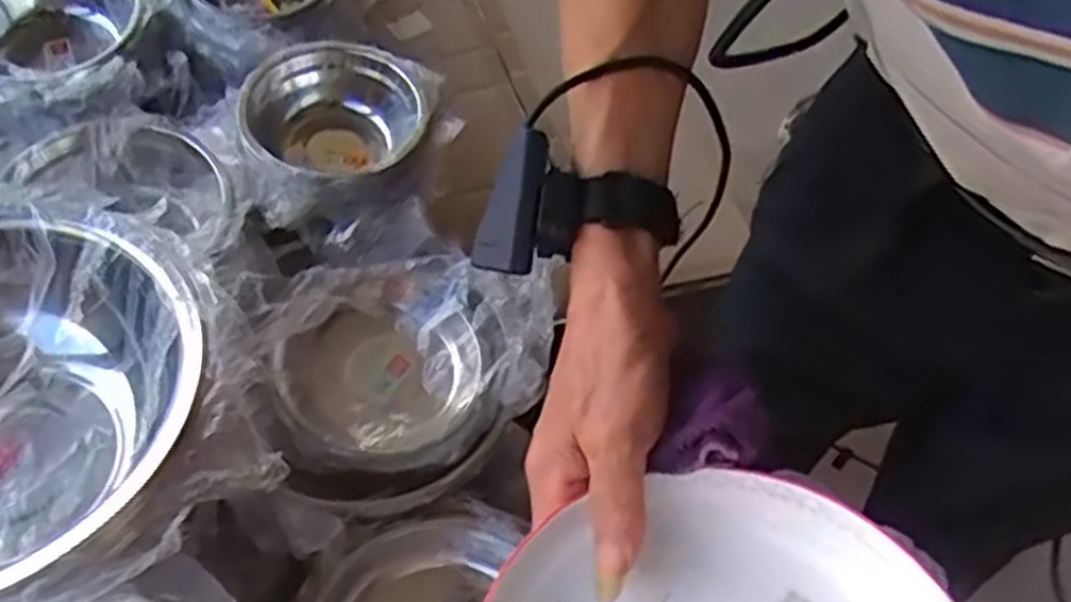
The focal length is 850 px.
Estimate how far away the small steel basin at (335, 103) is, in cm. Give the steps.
Opposite edges: (235, 112), (432, 112)
Actual size ≈ 18.7 cm
Apparent size = 432 − 235 = 197 px
Depth = focal length × actual size / apparent size = 850 × 18.7 / 197 = 80.7 cm
